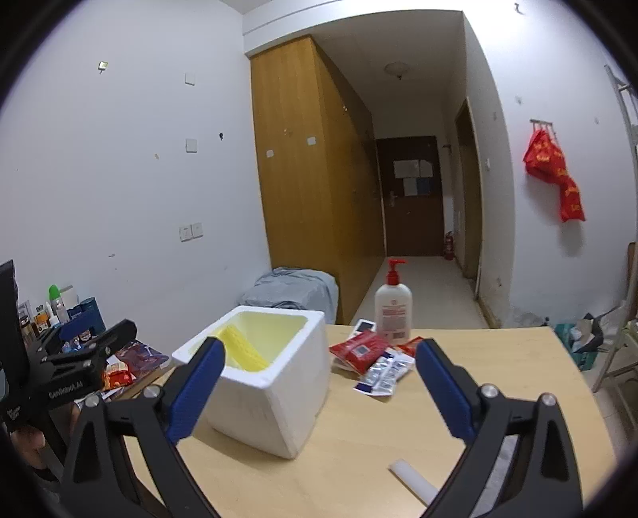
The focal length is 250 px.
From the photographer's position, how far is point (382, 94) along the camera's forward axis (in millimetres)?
2736

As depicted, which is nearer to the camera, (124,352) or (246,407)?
(246,407)

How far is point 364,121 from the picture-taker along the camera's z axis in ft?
9.75

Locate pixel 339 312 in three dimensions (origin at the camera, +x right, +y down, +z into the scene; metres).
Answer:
(0.159, 0.331, 1.944)

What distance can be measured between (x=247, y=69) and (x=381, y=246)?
314.9 centimetres

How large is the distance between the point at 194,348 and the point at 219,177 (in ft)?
4.76

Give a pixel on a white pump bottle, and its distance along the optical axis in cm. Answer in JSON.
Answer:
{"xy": [393, 311], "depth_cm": 50.5}

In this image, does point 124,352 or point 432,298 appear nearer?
point 124,352

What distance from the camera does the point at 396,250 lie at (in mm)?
4132

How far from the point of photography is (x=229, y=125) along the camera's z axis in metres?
1.49

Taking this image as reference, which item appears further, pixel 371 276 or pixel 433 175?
pixel 433 175

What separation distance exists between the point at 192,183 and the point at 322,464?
4.895 feet

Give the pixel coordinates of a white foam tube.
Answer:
(413, 480)

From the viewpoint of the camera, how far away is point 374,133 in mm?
3650

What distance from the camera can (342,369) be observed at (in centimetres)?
47.9

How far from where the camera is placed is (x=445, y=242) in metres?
3.66

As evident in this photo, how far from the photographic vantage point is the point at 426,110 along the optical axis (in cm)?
316.5

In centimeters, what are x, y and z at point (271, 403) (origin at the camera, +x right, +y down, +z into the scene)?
(-5.3, 14.5, 23.6)

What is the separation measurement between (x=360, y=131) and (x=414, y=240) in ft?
6.85
